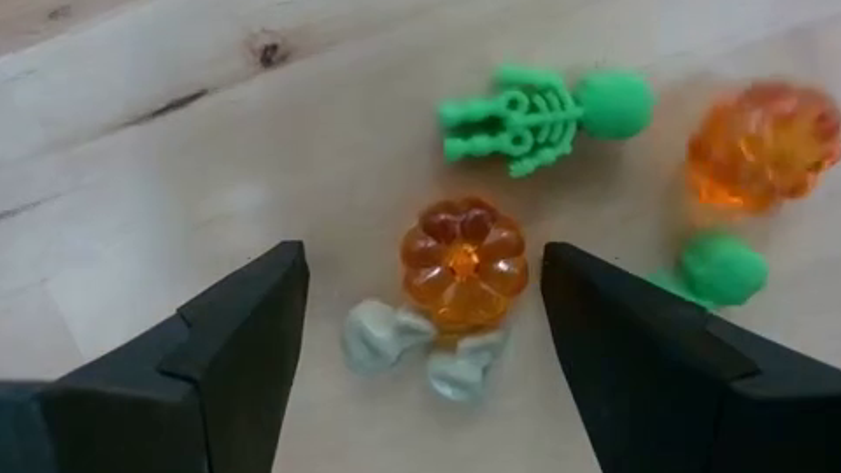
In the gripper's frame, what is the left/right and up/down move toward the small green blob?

right: 5.2 cm, up: 0.5 cm

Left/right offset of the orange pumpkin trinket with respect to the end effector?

right: 0.5 cm

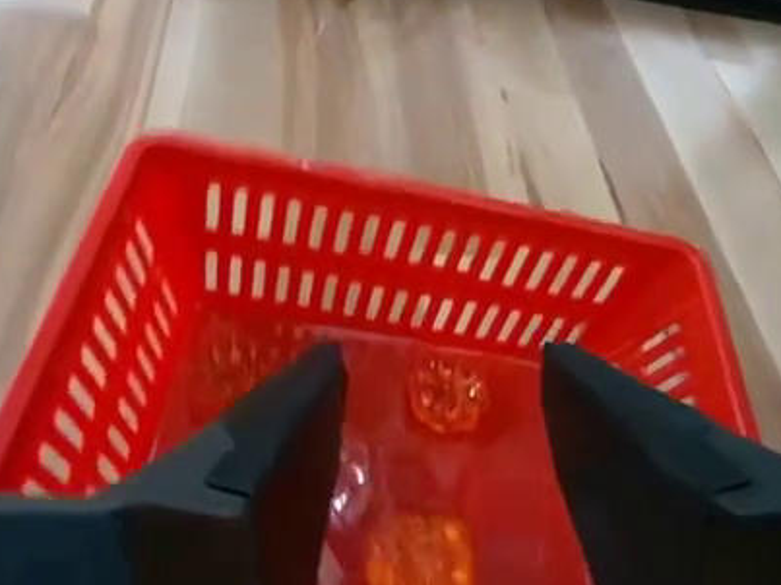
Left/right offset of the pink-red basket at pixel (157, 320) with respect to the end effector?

left: 7.2 cm

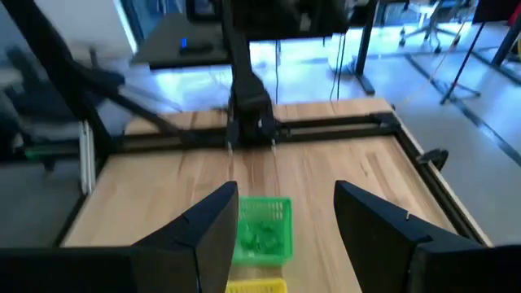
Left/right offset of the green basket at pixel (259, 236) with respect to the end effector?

left: 2.3 cm

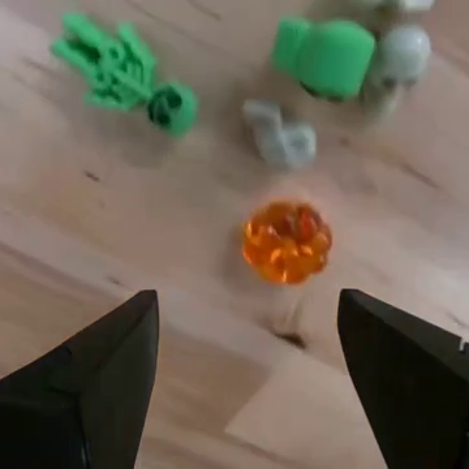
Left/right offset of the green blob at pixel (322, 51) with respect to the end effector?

right: 0.8 cm

